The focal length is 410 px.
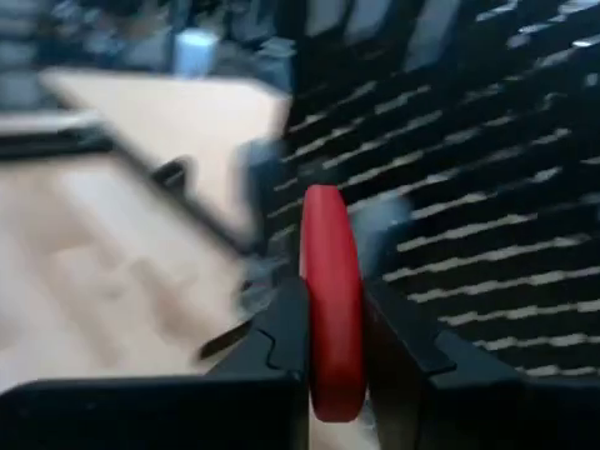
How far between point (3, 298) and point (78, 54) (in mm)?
2728

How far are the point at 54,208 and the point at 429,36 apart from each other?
48.7cm

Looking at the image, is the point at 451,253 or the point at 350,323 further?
the point at 451,253

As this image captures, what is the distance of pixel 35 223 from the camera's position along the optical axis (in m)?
0.48

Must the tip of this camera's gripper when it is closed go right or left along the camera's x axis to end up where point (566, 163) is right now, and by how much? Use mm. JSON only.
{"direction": "right", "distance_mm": 125}

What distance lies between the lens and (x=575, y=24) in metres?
0.19

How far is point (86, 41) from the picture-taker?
2.58 meters

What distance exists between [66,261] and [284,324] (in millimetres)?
441

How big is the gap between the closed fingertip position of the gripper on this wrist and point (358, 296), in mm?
12

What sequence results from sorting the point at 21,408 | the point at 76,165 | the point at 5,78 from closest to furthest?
1. the point at 21,408
2. the point at 76,165
3. the point at 5,78

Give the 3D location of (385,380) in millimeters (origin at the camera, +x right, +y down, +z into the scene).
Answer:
(17, 31, 80)

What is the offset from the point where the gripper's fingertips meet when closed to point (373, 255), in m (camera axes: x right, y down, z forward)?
(0.030, -0.002, 0.122)

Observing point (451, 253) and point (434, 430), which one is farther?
point (451, 253)

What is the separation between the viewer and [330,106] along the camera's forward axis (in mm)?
287

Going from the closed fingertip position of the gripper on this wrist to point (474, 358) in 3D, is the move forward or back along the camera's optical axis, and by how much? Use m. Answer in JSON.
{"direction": "back", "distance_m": 0.046}

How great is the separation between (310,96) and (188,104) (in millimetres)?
845

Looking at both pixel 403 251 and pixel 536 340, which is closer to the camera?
pixel 536 340

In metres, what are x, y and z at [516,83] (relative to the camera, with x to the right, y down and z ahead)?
(0.115, -0.075, 0.212)

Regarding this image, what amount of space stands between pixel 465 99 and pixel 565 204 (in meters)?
0.08

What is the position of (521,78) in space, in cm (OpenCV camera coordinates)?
(11.7, -7.7, 21.0)

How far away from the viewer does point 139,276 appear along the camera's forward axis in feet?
1.47

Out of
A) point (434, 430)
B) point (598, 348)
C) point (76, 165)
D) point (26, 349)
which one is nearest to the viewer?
point (434, 430)

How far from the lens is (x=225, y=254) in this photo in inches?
20.73

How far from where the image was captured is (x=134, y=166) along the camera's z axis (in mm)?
652

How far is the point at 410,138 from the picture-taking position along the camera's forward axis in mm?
254

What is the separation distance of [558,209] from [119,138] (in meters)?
0.68

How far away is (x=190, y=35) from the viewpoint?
9.758ft
